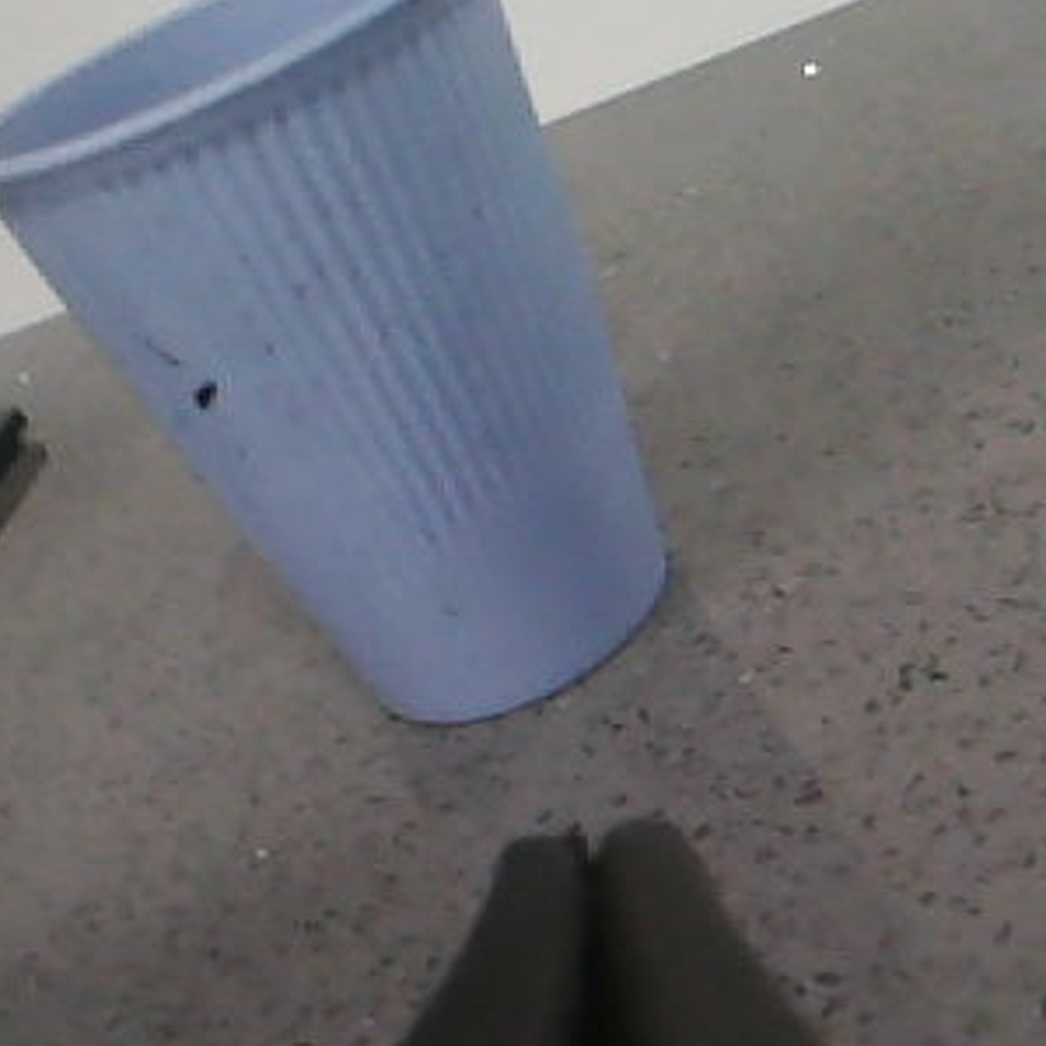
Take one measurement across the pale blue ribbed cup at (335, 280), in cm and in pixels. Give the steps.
Actual size ≈ 12.8 cm
Opposite edges: (196, 2), (544, 696)
Size in pixels = √((544 - 196)² + (696 - 2)²) = 776 px
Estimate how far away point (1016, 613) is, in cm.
24.3
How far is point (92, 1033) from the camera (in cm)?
24.6
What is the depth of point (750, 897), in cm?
21.6
